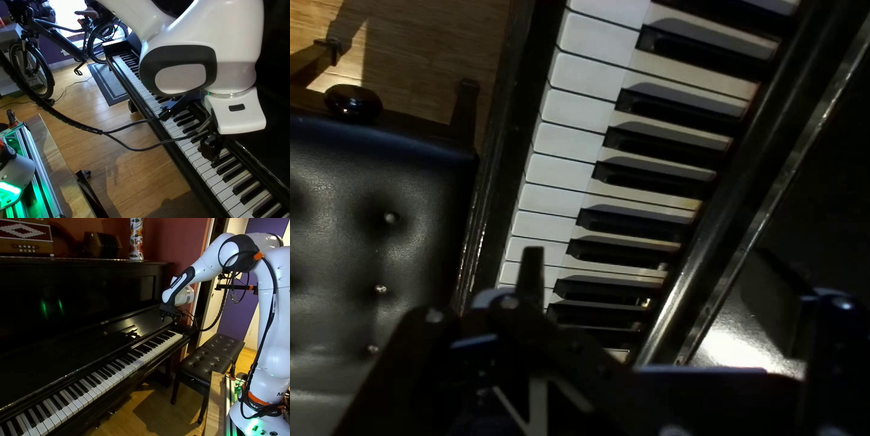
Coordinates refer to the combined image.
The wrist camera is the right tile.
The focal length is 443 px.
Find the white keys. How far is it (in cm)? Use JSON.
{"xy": [564, 145], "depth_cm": 31.3}
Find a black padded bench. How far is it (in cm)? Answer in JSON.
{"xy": [333, 243], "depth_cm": 64.4}
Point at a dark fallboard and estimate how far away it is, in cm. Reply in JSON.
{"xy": [835, 200], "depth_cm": 27.3}
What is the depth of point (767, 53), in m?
0.289
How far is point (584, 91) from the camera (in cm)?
28.8
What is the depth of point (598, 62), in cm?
27.8
